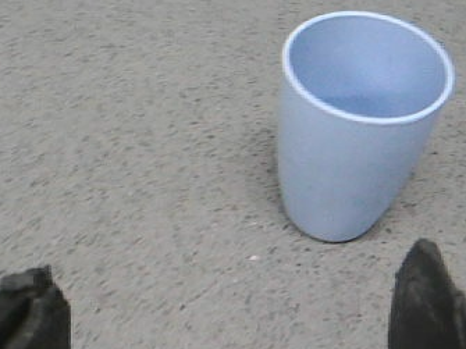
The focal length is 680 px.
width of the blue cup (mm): 70
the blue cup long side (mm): 118
